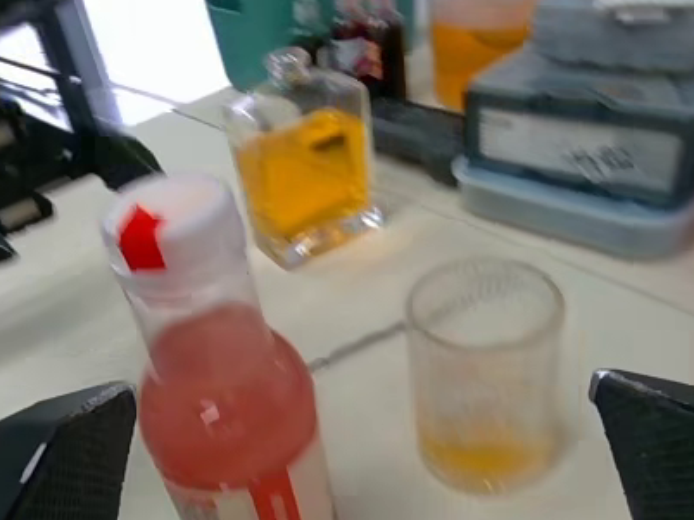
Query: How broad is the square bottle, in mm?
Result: 98
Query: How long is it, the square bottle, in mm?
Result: 143
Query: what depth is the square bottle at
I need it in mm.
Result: 474
